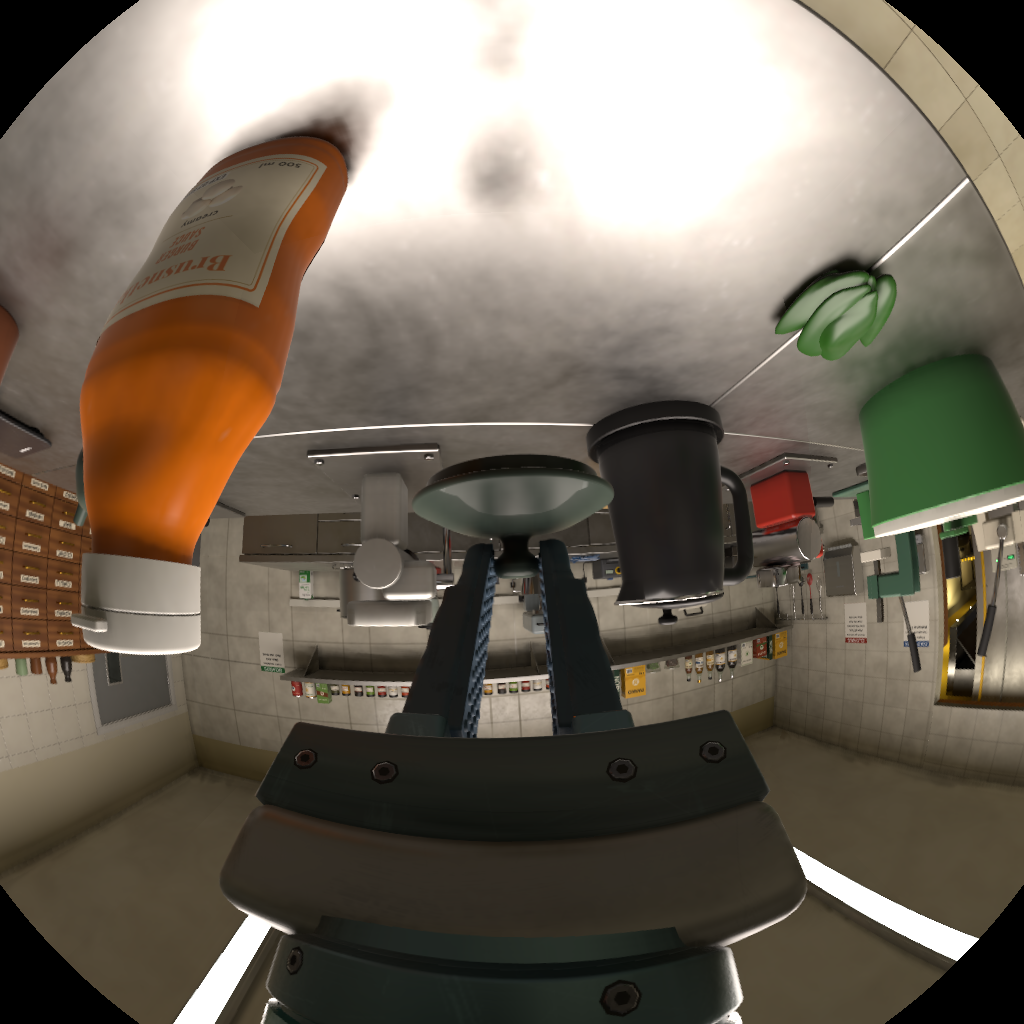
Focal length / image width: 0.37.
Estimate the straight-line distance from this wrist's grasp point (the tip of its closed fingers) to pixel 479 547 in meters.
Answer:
0.019

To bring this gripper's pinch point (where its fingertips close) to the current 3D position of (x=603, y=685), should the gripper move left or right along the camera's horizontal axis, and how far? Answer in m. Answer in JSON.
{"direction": "right", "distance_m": 0.018}

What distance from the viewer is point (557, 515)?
5.61 inches

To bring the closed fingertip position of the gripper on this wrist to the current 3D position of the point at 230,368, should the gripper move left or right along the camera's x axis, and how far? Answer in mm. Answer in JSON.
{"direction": "left", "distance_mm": 75}

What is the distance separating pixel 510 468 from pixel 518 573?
0.152 feet

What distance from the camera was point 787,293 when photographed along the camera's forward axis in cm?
19.8

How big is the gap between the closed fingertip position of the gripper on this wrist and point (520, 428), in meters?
0.303

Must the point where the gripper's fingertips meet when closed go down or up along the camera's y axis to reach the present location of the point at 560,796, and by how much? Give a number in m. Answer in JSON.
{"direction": "down", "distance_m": 0.020}

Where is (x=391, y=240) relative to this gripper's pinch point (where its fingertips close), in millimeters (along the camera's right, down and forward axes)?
(-70, -173, 2)

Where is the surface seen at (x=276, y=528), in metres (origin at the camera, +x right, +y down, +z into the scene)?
(-1.283, 0.090, 1.808)

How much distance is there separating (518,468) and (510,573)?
4.7 centimetres

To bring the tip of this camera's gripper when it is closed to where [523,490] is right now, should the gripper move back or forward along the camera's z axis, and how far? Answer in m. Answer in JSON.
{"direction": "back", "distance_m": 0.040}

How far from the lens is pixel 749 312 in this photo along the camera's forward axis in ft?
0.747

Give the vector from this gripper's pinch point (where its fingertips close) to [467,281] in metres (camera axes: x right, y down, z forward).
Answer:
(-0.031, -0.167, 0.044)

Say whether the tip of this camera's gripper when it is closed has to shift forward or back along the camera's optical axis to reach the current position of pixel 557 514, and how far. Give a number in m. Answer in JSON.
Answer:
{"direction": "back", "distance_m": 0.025}

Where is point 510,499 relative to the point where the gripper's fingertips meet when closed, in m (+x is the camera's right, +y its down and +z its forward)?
(-0.003, -0.025, -0.037)

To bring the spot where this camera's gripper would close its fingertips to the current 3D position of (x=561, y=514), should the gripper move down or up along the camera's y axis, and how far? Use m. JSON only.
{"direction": "up", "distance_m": 0.020}

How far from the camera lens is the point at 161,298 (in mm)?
63

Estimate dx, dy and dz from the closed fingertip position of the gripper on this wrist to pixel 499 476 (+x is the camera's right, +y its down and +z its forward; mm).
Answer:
(-6, -32, -45)

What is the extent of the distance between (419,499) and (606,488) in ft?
0.231
